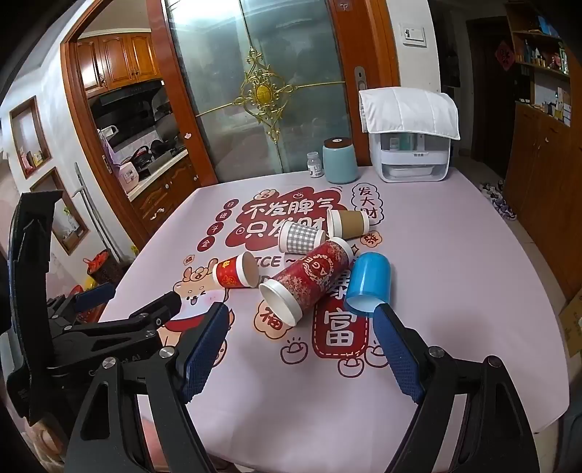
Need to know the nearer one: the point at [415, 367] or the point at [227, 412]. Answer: point at [415, 367]
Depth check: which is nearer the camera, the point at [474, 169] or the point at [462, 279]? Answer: point at [462, 279]
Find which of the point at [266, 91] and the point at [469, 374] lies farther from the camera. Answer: point at [266, 91]
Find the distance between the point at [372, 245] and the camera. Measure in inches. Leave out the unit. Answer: 18.7
